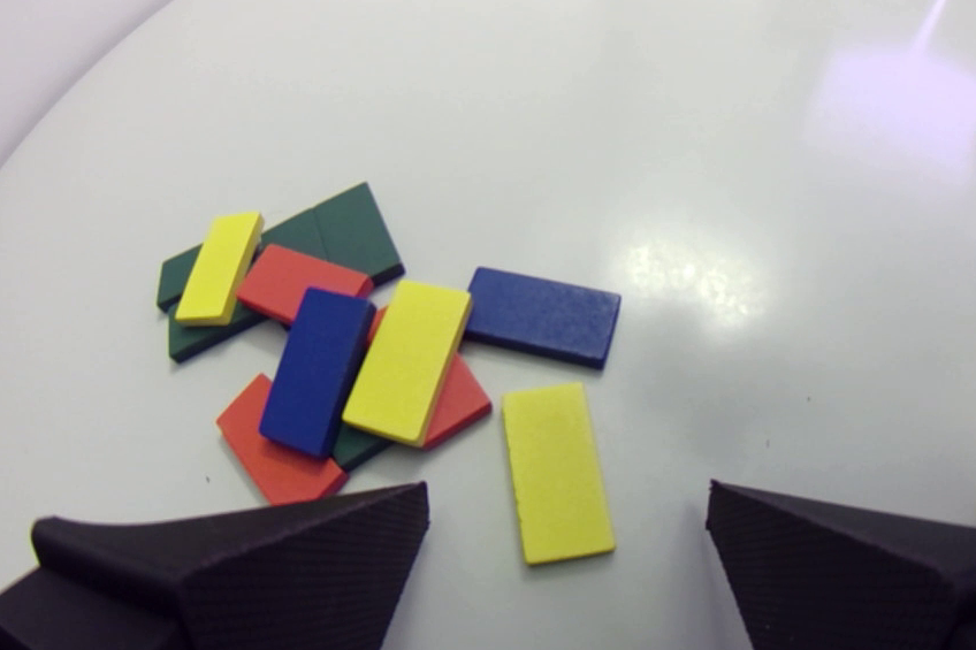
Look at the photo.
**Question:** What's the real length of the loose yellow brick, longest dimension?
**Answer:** I'd guess 4.2 cm.

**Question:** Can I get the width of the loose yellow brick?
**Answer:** 2.1 cm wide.

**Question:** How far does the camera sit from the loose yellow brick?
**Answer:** Roughly 12.0 cm.

